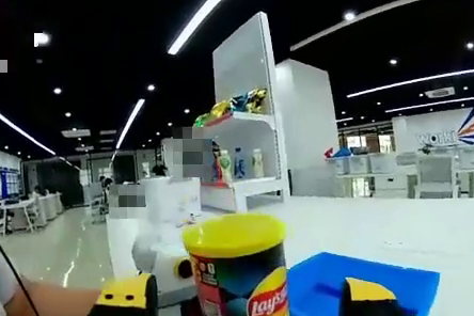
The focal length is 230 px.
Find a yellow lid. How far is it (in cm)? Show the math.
Position in the image: (233, 235)
Opposite edges: (184, 242), (286, 228)
Size in pixels = √((286 - 184)² + (242 - 228)²) = 103 px
Physical size ≈ 6.4 cm
Distance = focal length · physical size / size in pixels = 230 · 6.4 / 103 = 14.3 cm
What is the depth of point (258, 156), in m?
1.362
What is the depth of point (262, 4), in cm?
221.1
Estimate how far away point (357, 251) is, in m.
0.504
